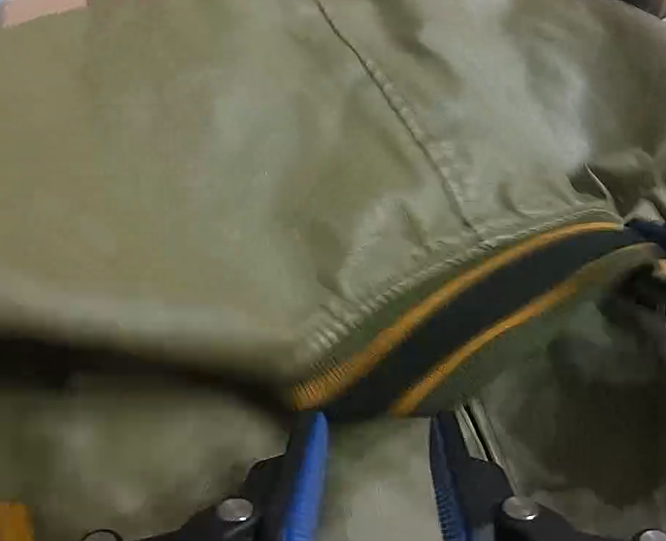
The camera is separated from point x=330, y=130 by 18.9 cm.
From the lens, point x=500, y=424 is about 16.7 cm away.
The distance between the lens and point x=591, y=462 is 16.6 cm.
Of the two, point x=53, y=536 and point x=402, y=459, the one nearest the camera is point x=53, y=536.
